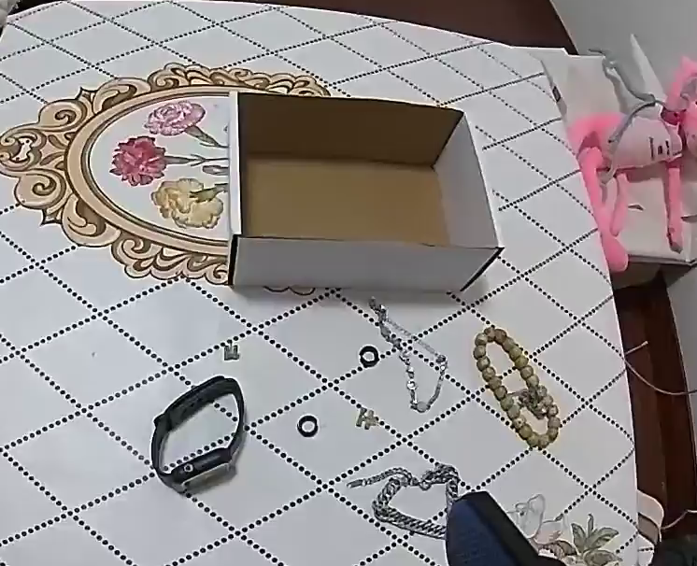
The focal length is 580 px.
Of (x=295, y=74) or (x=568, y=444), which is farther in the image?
(x=295, y=74)

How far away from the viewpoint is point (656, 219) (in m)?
0.89

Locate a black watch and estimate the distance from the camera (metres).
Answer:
[196,431], 0.345 metres

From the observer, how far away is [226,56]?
486 mm

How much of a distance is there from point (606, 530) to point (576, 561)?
0.04 meters

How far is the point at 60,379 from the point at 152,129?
21.6 centimetres

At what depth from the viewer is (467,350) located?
41.7 cm

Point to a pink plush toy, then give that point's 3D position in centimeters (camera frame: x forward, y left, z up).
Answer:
(649, 143), at (86.2, -52.4, 23.8)

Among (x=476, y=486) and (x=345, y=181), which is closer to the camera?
(x=476, y=486)

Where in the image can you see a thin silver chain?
[417, 358]

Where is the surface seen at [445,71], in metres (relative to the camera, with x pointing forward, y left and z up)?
(0.542, -0.104, 0.208)

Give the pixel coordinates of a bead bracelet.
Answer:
(515,386)

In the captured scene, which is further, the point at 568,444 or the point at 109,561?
the point at 568,444

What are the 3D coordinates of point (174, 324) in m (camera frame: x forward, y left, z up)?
(0.370, 0.116, -0.028)

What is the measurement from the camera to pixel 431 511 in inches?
14.22

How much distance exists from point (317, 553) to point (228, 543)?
57mm

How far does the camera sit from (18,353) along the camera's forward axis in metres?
0.33

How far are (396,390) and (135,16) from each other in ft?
1.37

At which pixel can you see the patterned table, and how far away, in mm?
[52,347], 342 mm

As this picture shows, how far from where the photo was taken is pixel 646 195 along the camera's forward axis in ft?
3.00

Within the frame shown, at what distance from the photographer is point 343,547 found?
1.106 feet

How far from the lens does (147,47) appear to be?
472 millimetres

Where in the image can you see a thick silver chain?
(417, 497)
